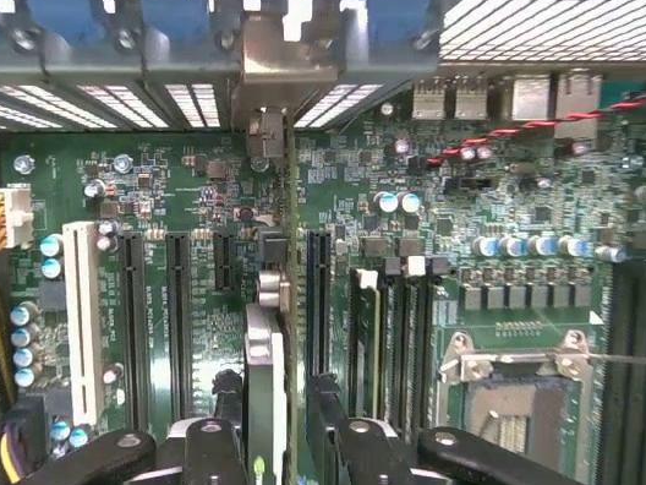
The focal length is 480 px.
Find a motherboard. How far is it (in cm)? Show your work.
Position in the image: (449, 270)
Opposite edges: (14, 338), (609, 294)
Size in pixels = √((609 − 14)² + (338 − 294)²) = 597 px
Real size ≈ 27.1 cm
Distance = focal length × real size ÷ size in pixels = 480 × 27.1 ÷ 597 = 21.8 cm
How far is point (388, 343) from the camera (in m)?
0.219
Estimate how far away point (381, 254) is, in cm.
21.2
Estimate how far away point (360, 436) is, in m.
0.104
